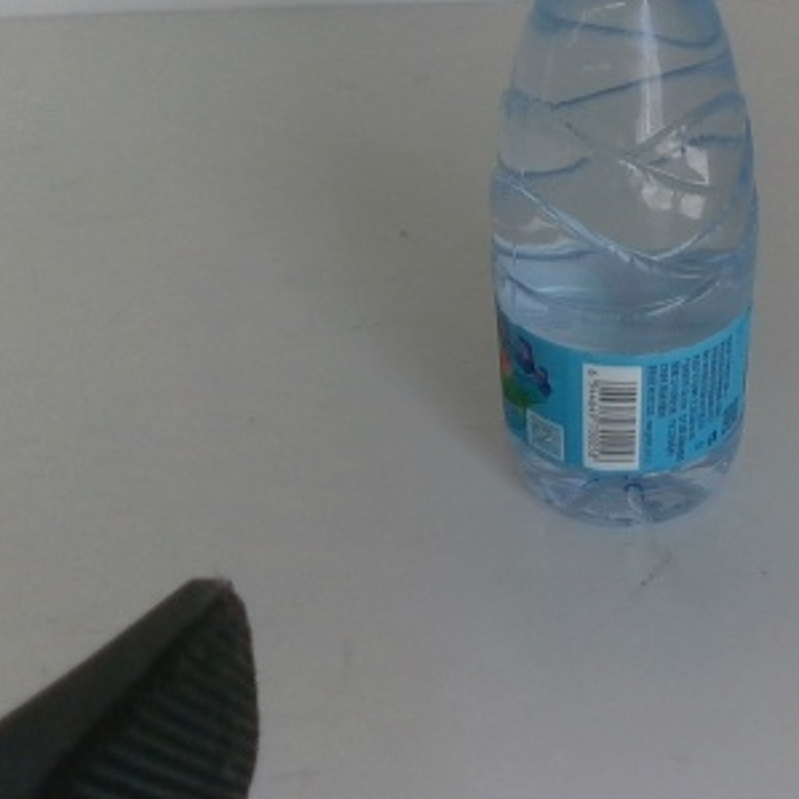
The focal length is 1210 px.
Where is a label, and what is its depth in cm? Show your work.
Location: (615, 415)
Endpoints: (503, 392), (744, 392)
Size in pixels = 744 - 503 = 241 px
Real size ≈ 6.1 cm
Distance = focal length · real size / size in pixels = 1210 · 6.1 / 241 = 30.6 cm
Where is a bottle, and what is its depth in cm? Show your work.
Location: (626, 148)
Endpoints: (493, 191), (754, 191)
Size in pixels = 754 - 493 = 261 px
Real size ≈ 6.1 cm
Distance = focal length · real size / size in pixels = 1210 · 6.1 / 261 = 28.3 cm
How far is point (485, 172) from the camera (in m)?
0.481
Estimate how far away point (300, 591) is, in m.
0.306
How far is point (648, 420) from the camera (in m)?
0.292
